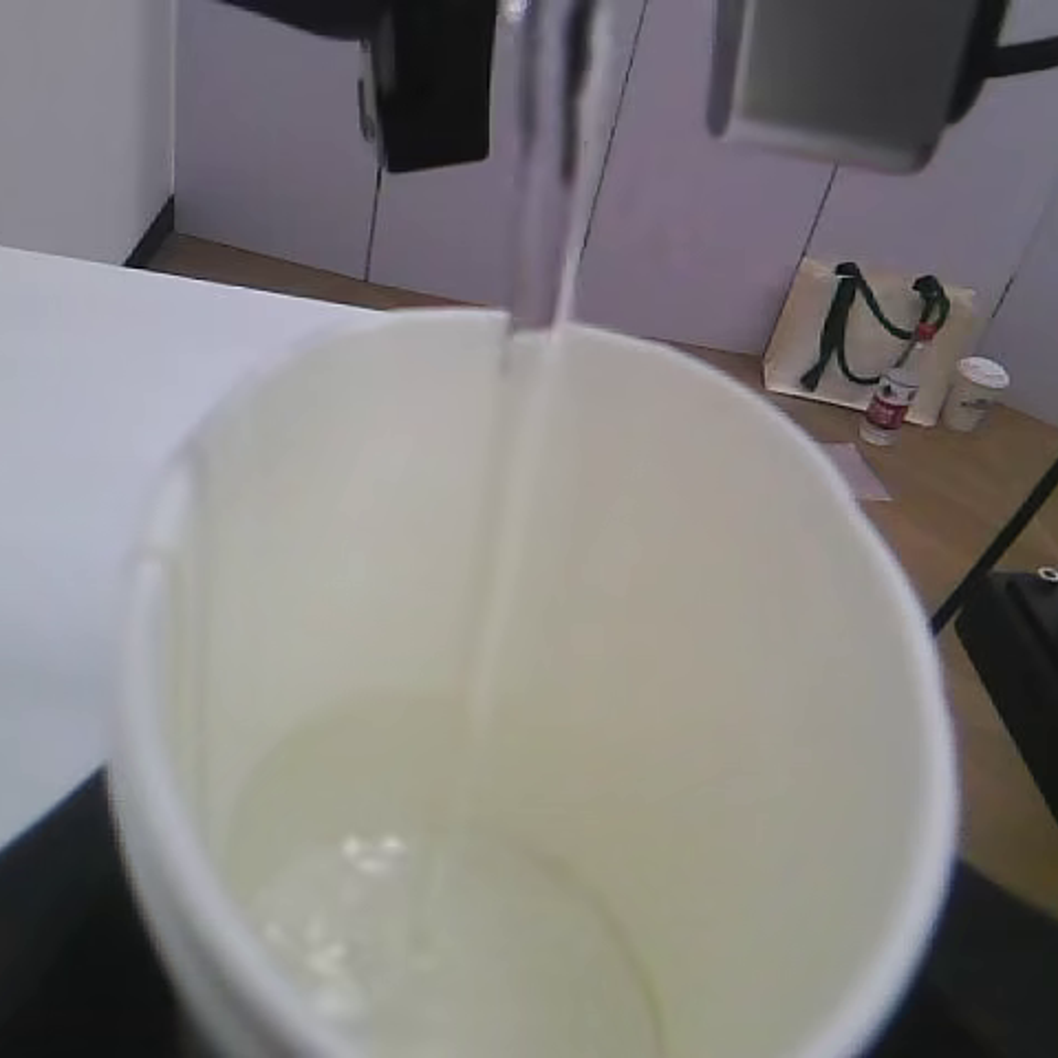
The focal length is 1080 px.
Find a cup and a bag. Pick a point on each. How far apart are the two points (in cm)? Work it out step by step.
Cup: pixel (979, 380), depth: about 202.1 cm
Bag: pixel (847, 325), depth: about 203.4 cm
Offset across the image: about 26.0 cm
Depth offset = 203.4 - 202.1 = 1.3 cm
Distance = sqrt(offset across the image^2 + depth offset^2) = sqrt(26.0^2 + 1.3^2) = 26.0 cm
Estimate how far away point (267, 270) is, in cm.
205.4
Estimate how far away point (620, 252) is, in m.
2.04
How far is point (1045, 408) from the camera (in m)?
2.18
